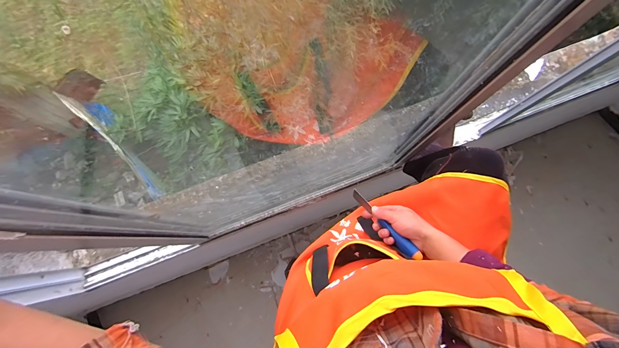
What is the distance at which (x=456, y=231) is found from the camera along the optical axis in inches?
19.32

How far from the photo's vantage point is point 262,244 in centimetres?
172.7

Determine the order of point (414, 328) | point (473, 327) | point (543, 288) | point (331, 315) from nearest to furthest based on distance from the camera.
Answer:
1. point (473, 327)
2. point (414, 328)
3. point (331, 315)
4. point (543, 288)

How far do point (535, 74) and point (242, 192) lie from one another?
3.540 ft

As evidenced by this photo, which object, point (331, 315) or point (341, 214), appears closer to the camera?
point (331, 315)

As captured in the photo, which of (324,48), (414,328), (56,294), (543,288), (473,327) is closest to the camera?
(473,327)

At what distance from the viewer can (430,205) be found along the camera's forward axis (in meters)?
0.52

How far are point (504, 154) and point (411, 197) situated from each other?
65.71 inches

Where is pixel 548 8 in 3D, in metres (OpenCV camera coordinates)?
(0.257, -0.179, 0.306)

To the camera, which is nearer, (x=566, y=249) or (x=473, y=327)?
(x=473, y=327)

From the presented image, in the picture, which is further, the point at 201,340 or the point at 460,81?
the point at 201,340

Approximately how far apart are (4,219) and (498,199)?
2.115 feet

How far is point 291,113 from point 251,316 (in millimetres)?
1852

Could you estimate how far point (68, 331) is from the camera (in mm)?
276

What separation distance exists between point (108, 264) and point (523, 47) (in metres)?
1.07

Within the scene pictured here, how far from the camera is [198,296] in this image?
164.8cm

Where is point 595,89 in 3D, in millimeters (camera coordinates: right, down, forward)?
(911, -268, 903)

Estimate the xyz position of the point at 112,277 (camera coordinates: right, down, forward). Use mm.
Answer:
(-576, 304, 829)

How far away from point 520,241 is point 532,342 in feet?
6.69

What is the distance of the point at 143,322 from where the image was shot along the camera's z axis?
5.018 ft

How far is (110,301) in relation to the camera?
1.54 metres

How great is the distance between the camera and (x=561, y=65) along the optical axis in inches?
39.42

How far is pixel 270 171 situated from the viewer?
2.995 feet
